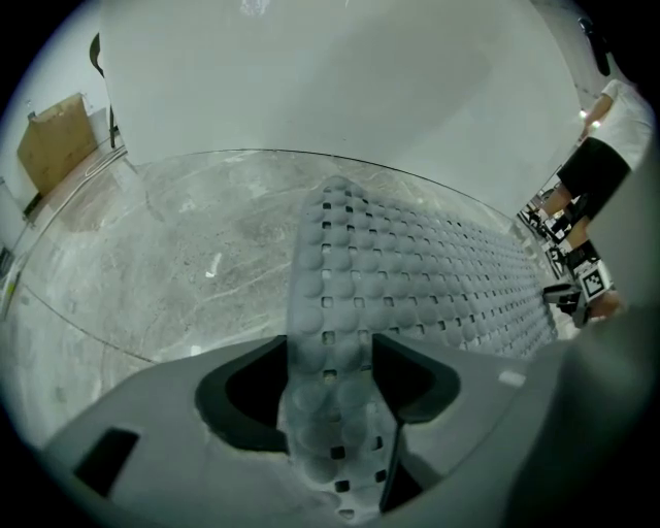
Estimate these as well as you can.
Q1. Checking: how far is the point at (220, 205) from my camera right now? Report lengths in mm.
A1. Approx. 160 millimeters

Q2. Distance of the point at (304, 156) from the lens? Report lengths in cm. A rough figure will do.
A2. Approx. 26 centimeters

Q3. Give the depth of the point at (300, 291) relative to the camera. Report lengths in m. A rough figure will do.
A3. Approx. 0.12 meters

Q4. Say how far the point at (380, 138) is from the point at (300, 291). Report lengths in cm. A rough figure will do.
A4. Approx. 32 centimeters

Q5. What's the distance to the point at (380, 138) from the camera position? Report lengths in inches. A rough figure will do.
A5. Approx. 10 inches

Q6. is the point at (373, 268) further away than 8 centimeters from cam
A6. Yep

